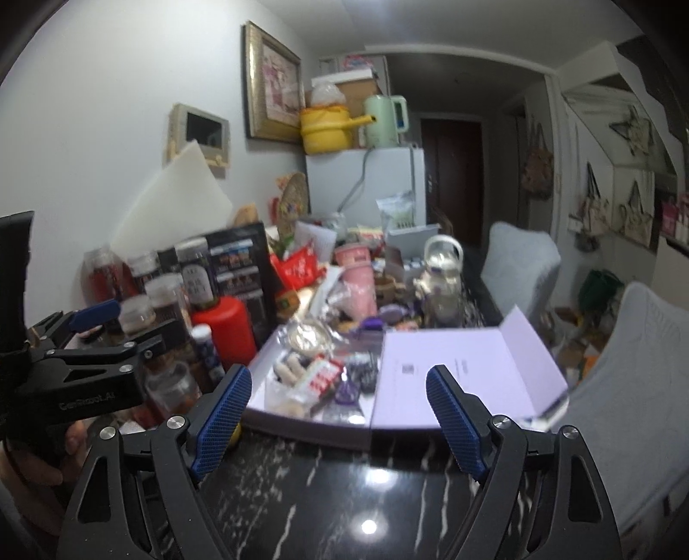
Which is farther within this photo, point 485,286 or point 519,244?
point 485,286

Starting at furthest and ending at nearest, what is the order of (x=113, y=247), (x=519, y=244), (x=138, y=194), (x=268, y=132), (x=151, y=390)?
(x=268, y=132) > (x=519, y=244) > (x=138, y=194) > (x=113, y=247) > (x=151, y=390)

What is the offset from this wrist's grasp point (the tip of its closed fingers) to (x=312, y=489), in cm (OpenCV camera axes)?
(-3.6, 21.6, 14.5)

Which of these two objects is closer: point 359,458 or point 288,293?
point 359,458

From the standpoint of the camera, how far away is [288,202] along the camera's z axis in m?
0.76

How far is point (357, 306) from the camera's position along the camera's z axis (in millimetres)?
556

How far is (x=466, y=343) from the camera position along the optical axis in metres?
0.42

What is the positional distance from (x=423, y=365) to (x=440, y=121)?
3.93 m

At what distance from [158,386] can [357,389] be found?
31.2cm

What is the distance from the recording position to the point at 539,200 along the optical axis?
5.545ft

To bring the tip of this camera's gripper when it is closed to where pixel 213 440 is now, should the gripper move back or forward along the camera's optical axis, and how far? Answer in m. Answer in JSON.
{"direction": "back", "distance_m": 0.052}

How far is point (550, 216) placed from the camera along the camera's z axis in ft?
4.88

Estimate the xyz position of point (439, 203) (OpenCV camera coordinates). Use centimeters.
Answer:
(148.6, -133.2, 356.2)

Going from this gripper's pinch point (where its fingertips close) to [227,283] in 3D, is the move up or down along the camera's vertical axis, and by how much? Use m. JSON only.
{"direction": "up", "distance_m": 0.057}

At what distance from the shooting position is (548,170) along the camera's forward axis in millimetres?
1411

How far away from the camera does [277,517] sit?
234 mm

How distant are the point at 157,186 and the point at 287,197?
389 mm

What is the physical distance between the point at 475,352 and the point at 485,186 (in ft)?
12.26

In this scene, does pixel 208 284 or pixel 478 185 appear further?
pixel 478 185

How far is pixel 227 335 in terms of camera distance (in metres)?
0.42

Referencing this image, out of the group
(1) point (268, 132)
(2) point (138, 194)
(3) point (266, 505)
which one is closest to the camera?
(3) point (266, 505)

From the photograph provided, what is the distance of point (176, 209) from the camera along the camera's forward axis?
0.50m

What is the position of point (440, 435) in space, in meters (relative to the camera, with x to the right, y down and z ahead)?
(0.151, 0.210, 0.333)

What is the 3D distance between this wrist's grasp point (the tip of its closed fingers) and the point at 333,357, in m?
0.35

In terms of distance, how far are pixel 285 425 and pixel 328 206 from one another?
97.7cm

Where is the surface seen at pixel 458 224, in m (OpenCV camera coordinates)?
(1.778, -1.032, 3.586)

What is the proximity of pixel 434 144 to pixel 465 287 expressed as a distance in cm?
338.1
